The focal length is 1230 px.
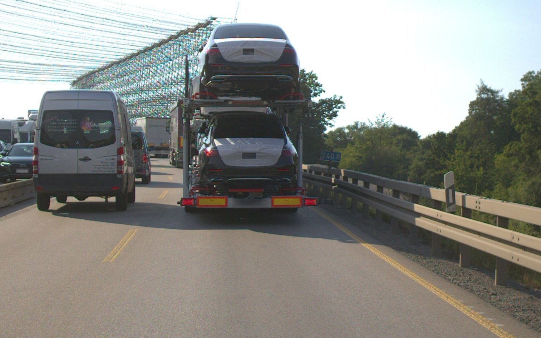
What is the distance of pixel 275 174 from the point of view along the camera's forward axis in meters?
23.9

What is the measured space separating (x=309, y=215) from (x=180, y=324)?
15408 mm

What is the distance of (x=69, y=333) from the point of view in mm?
9695

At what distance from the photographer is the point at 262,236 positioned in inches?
800

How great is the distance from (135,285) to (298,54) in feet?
32.0

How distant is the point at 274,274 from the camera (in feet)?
47.3

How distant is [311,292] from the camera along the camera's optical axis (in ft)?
41.7

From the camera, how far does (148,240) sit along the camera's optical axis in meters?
19.1

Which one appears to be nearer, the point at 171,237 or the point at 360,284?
the point at 360,284

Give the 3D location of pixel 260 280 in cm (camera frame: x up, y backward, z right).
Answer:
(-125, -1386, -12)

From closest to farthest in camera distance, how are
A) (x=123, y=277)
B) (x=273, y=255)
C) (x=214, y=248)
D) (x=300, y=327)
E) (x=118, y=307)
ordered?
(x=300, y=327)
(x=118, y=307)
(x=123, y=277)
(x=273, y=255)
(x=214, y=248)

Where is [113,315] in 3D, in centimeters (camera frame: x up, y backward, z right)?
(-130, -1092, -139)

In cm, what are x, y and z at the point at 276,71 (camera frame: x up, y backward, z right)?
(175, -2202, 10)

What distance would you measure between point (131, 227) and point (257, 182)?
95.1 inches

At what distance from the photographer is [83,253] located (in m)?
16.8

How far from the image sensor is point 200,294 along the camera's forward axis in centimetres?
1244

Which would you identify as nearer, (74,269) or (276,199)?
(74,269)

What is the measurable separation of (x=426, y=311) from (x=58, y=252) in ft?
23.2

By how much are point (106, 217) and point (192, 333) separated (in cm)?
1498

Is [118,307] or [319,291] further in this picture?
[319,291]

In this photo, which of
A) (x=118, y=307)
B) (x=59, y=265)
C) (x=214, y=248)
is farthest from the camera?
(x=214, y=248)

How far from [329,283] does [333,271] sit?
1240 millimetres

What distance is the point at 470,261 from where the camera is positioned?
622 inches
